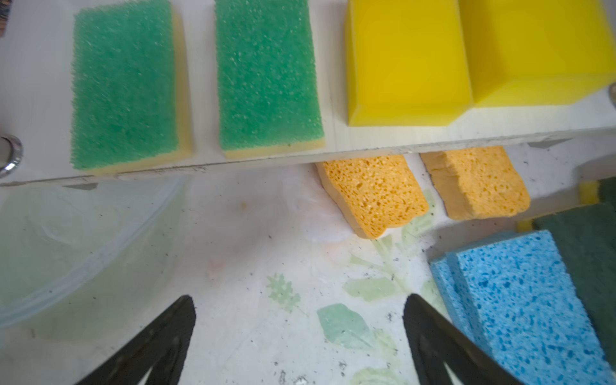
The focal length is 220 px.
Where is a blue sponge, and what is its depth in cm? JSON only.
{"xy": [514, 302], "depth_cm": 16.1}
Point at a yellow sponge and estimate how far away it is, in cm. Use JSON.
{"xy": [478, 182], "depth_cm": 17.9}
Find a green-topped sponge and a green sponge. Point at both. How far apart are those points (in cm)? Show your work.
Green-topped sponge: at (131, 107), depth: about 14.2 cm
Green sponge: at (268, 98), depth: about 13.9 cm
Gap in the image plane: about 9.0 cm
Depth gap = 14.2 - 13.9 = 0.3 cm
Straight-line distance = sqrt(gap in the image plane^2 + depth gap^2) = sqrt(9.0^2 + 0.3^2) = 9.0 cm
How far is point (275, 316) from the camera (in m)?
0.193
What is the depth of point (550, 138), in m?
0.159
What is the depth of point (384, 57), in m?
0.135
